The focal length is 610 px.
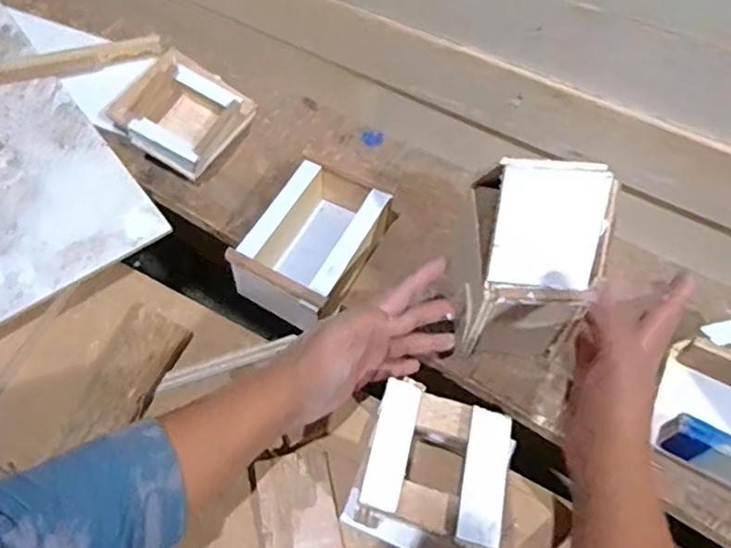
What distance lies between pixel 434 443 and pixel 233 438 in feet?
0.584

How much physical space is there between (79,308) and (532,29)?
0.471 meters

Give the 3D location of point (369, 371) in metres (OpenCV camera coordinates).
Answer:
(0.000, 0.077, 0.487)

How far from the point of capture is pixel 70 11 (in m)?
0.782

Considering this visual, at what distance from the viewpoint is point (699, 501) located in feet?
1.635

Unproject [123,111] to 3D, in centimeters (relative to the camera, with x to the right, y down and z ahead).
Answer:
(-25.7, -17.1, 61.1)

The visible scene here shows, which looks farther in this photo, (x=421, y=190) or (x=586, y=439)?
(x=421, y=190)

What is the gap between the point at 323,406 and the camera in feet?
1.464

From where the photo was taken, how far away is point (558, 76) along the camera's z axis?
0.520 m

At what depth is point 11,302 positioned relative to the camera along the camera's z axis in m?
0.513

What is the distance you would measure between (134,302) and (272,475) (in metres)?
0.217

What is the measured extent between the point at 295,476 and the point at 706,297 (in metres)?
0.420

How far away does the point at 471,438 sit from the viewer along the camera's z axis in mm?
438

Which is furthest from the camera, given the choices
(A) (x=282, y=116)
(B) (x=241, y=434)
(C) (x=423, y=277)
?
(A) (x=282, y=116)

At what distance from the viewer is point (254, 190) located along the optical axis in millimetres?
633

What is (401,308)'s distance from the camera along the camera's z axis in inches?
18.42

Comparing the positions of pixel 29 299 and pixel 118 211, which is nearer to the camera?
pixel 29 299

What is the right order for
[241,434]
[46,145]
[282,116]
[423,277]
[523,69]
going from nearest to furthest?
[241,434], [423,277], [523,69], [46,145], [282,116]

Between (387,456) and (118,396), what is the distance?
0.236 m

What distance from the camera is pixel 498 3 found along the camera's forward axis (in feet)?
1.626

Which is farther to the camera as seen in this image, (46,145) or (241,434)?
(46,145)

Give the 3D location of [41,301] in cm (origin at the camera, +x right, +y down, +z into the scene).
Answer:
(-29.6, 2.5, 52.3)

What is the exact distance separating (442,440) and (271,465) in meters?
0.139
